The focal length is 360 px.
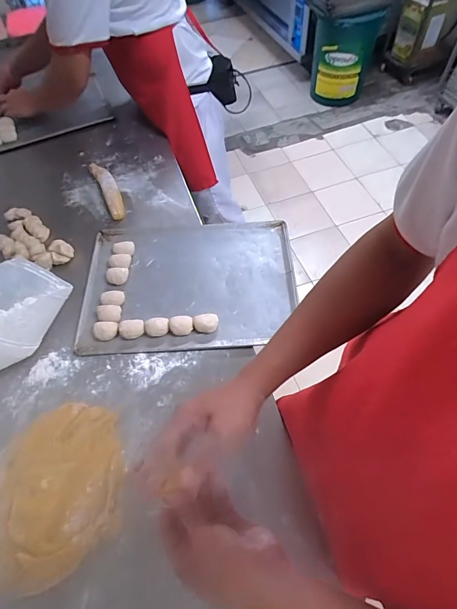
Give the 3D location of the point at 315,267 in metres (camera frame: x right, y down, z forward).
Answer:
(0.476, -0.203, 1.945)

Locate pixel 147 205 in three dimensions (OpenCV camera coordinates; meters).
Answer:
(-0.214, -0.262, 0.939)

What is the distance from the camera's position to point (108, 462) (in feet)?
1.891

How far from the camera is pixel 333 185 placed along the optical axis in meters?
2.172

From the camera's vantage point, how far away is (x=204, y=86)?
3.535ft

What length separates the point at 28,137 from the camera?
1.159 meters

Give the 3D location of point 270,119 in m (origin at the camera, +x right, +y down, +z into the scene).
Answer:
(0.309, -1.348, 2.598)

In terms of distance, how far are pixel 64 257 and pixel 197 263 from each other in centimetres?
31.8

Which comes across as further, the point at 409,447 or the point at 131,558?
the point at 131,558

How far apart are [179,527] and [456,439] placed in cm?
30.5

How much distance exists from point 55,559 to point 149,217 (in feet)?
2.348

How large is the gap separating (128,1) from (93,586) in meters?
1.245

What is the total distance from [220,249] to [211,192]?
49.4cm

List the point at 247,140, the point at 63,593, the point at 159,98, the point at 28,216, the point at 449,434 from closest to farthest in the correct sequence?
the point at 449,434 → the point at 63,593 → the point at 28,216 → the point at 159,98 → the point at 247,140

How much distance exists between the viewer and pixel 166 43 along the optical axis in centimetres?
96.6

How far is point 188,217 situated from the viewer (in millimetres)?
911

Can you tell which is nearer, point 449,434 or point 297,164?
point 449,434

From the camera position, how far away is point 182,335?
2.346ft

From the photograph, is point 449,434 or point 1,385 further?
point 1,385

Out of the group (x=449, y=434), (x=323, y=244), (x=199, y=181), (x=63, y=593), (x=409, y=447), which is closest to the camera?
(x=449, y=434)

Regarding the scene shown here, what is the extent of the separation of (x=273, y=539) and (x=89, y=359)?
19.11 inches

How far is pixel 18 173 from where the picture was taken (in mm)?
1116

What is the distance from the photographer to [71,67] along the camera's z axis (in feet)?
3.040
